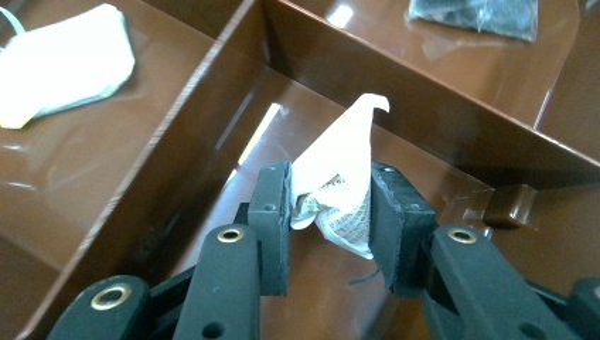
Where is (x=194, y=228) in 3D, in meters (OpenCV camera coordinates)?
(-0.045, 0.025, 0.131)

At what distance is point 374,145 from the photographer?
0.138 meters

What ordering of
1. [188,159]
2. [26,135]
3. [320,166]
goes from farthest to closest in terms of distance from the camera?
[26,135]
[188,159]
[320,166]

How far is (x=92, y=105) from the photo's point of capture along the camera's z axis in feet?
0.455

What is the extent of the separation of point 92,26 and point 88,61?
17 millimetres

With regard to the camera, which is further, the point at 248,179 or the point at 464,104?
the point at 248,179

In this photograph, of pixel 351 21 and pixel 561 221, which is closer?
pixel 561 221

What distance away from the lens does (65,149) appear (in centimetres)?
13.6

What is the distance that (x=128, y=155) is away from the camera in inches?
5.35

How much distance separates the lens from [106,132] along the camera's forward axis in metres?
0.137

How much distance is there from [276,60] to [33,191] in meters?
0.120

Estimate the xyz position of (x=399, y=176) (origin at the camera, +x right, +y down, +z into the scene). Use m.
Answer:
(0.029, 0.002, 0.090)

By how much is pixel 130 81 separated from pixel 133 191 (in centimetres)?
7.4

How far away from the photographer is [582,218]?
96 millimetres

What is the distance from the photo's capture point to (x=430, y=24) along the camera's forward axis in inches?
5.84

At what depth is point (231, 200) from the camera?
13.4cm

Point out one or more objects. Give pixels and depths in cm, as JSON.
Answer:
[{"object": "white tea-bag-like packet", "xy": [338, 184], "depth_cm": 9.2}, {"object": "pale flat packet", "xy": [64, 60], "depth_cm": 13.5}]

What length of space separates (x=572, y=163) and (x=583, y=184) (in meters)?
0.013
